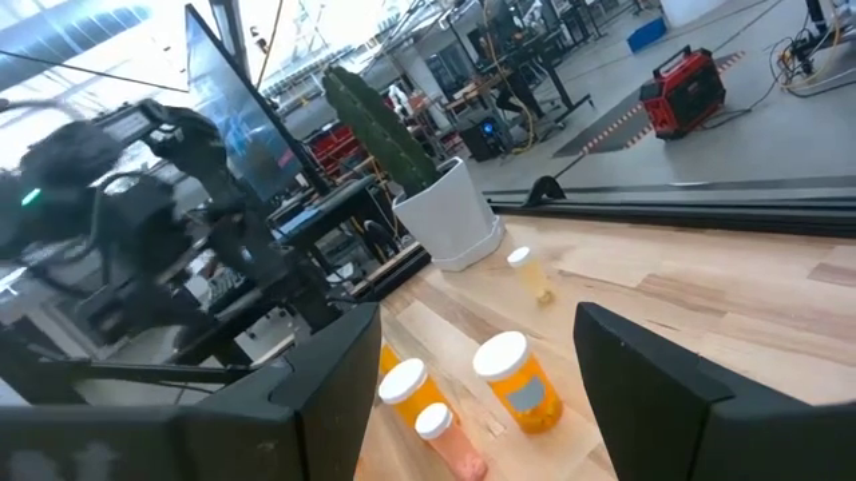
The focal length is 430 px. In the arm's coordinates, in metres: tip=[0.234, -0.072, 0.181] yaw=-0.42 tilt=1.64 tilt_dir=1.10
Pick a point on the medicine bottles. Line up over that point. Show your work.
Medicine bottles: pixel (519, 388)
Where the gripper would land: below the image
Error right in the image ≈ -0.031 m
Error up in the image ≈ 0.170 m
Image right, in the arm's axes = (cos(yaw), sin(yaw)) = (cos(-0.42), sin(-0.42)) = (0.913, -0.408)
Image up, in the arm's axes = (-sin(yaw), cos(yaw)) = (0.408, 0.913)
Move = error right · image right + error up · image up = -0.031 · (0.913, -0.408) + 0.170 · (0.408, 0.913) = (0.041, 0.168) m
New position = tip + move = (0.234, -0.072) + (0.041, 0.168) = (0.275, 0.096) m
Length of the move = √(0.041² + 0.168²) = 0.173 m
Lined up before the move (within 0.02 m)? 0.173 ≥ 0.02, so no
